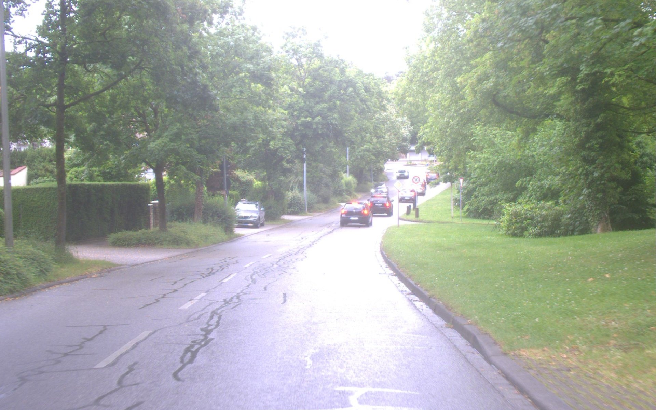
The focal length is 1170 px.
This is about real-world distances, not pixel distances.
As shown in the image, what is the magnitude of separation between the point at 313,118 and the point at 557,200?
103ft

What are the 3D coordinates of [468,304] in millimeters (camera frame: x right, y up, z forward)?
(1817, -1307, 14850)

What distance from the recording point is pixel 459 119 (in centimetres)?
6371

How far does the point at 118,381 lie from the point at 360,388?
201 centimetres

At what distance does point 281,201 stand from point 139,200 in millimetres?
23557

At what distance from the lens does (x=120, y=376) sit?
9.97 metres

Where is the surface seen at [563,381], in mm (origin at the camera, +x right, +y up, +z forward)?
(1955, -1481, 9636)

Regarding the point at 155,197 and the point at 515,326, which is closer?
the point at 515,326

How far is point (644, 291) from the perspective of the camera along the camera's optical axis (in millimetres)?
13745

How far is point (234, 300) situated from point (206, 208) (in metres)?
36.9

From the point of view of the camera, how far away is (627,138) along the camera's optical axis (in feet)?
121

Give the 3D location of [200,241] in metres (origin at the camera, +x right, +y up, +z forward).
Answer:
(-5.13, -1.62, 47.78)

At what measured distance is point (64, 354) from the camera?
1163 cm

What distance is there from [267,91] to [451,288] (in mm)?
28153

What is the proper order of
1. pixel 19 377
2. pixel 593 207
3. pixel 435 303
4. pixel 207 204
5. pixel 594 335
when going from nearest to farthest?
pixel 19 377, pixel 594 335, pixel 435 303, pixel 593 207, pixel 207 204

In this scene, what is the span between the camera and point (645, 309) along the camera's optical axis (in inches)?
491

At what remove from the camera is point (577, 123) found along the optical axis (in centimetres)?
4252

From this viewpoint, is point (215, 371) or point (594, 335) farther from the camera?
point (594, 335)

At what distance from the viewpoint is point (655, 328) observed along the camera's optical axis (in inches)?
450

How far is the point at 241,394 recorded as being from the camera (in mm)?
8983

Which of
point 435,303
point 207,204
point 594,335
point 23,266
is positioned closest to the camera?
point 594,335

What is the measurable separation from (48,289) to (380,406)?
15.0m

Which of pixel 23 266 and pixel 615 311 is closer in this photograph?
pixel 615 311
